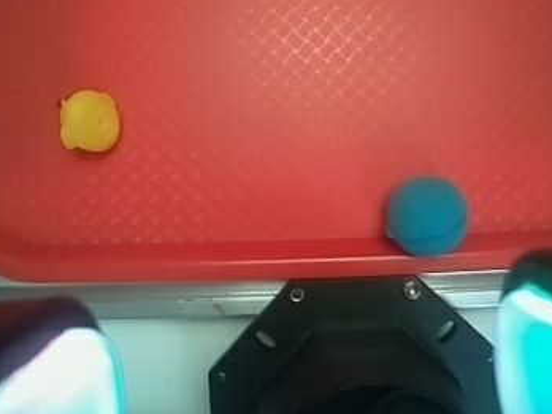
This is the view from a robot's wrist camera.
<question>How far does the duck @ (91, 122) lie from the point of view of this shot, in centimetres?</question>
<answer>26.8 cm</answer>
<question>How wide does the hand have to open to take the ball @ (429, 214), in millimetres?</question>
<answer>40 mm</answer>
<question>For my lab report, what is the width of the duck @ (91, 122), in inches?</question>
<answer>1.2 in</answer>
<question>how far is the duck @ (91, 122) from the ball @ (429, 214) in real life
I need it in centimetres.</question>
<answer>17.8 cm</answer>
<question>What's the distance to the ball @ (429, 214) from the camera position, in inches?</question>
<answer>10.2 in</answer>
